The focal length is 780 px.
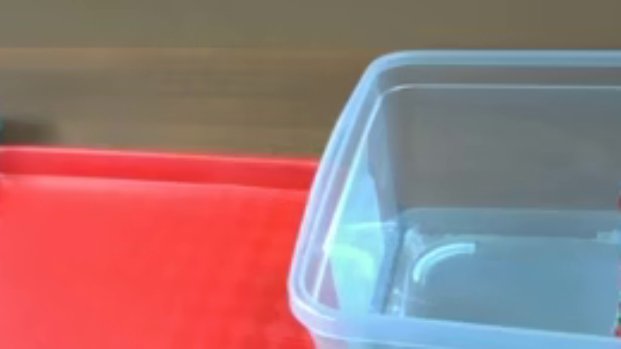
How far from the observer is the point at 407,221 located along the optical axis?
41.3cm

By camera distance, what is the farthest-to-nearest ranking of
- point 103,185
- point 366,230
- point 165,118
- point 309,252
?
point 165,118 > point 103,185 > point 366,230 > point 309,252

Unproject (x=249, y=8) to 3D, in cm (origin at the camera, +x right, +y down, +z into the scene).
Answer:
(-5.1, -13.8, 63.3)

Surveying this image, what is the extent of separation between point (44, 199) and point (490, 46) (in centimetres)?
34.9

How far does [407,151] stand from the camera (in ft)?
1.283

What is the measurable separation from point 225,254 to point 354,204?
0.130m

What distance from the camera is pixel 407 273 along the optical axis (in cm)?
38.9

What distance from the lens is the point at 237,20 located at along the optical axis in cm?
64.2

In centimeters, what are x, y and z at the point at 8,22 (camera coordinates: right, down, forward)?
(-27.9, -14.0, 69.9)

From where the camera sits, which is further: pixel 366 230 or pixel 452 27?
pixel 452 27

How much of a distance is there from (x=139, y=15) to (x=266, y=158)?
0.239m

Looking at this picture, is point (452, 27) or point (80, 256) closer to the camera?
point (80, 256)

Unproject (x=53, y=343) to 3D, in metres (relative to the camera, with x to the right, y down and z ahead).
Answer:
(-0.121, 0.078, 0.375)

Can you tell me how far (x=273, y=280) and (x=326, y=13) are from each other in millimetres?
289

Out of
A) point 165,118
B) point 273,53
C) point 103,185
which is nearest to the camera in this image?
point 103,185

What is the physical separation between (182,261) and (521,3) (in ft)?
1.077

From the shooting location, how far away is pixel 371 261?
33.9cm

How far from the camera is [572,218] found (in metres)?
0.403

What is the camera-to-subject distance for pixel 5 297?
40.7 centimetres

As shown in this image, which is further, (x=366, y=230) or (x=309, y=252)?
(x=366, y=230)

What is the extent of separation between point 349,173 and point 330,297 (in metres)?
0.057

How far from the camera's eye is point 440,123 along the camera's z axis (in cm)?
38.0

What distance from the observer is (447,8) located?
0.593m
